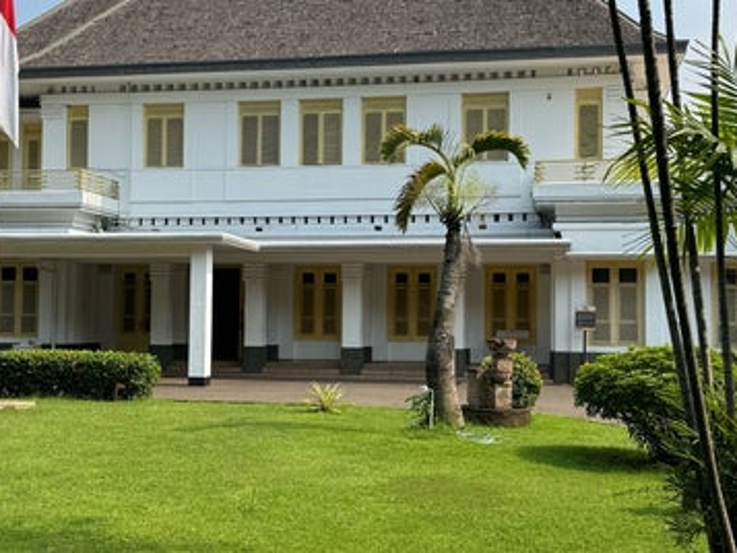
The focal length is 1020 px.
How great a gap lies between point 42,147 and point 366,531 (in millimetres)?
17673

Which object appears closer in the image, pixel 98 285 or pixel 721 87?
pixel 721 87

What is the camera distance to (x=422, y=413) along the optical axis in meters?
11.1

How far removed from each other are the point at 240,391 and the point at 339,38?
27.0 feet

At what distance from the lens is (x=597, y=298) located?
19.1 metres

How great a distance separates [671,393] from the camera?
682 cm

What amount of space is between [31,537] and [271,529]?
1.39 m

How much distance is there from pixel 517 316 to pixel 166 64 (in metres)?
8.72

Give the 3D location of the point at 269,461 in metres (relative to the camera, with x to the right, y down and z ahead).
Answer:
(-0.86, 1.60, 8.80)

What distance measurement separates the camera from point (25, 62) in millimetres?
21407

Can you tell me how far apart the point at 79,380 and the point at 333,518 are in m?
8.93

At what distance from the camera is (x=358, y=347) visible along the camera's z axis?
1978 centimetres

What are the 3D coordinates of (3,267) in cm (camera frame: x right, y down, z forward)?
(-758, -19, 2105)

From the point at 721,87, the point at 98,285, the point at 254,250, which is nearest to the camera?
the point at 721,87

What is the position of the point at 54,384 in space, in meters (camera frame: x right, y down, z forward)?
(-4.55, 1.57, 14.71)

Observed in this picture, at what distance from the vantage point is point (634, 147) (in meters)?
3.72

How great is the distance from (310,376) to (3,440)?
1032cm

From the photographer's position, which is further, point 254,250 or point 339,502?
point 254,250

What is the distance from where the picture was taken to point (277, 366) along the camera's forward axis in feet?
68.5

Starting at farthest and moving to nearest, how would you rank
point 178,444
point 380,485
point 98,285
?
point 98,285 > point 178,444 > point 380,485

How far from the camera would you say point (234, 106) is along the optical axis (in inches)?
823

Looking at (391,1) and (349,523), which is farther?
(391,1)

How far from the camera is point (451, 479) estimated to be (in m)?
8.06
